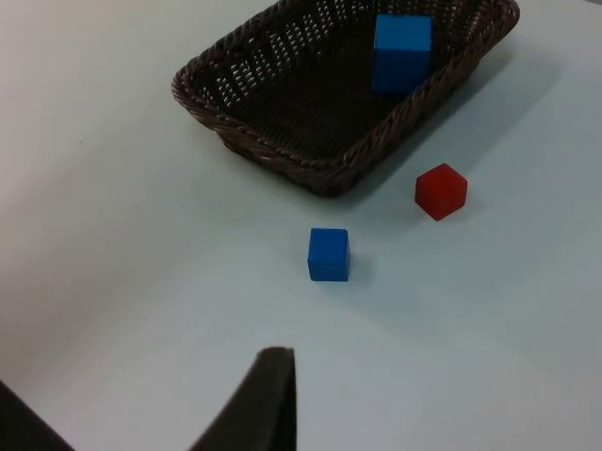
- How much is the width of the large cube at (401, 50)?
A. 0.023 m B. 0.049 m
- B. 0.049 m
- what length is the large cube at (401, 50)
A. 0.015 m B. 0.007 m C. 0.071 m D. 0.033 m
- C. 0.071 m
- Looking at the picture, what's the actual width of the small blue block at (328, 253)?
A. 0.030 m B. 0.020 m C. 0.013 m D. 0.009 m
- A. 0.030 m
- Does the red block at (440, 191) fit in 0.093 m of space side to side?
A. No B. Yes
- B. Yes
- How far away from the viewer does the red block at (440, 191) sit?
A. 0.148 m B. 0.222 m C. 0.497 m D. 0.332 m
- C. 0.497 m
